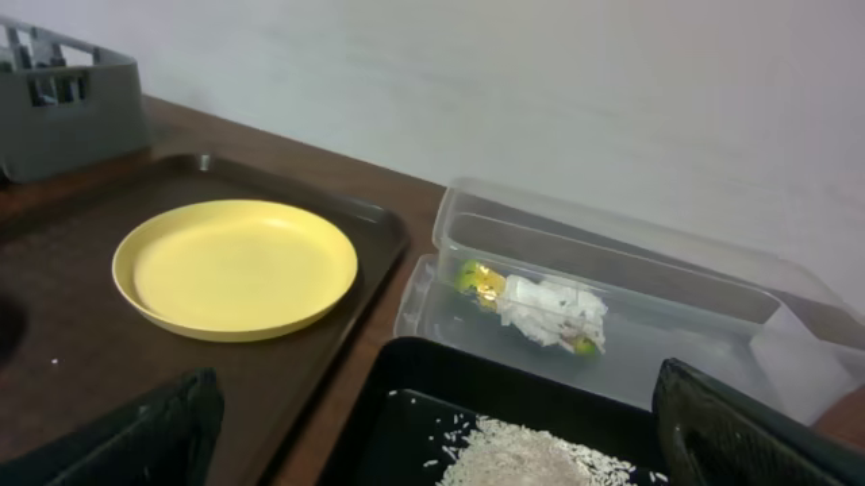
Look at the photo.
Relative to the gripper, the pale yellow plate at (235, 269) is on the left.
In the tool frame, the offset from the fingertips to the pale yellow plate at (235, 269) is 6.5 inches to the left, 4.1 inches down and 10.1 inches forward.
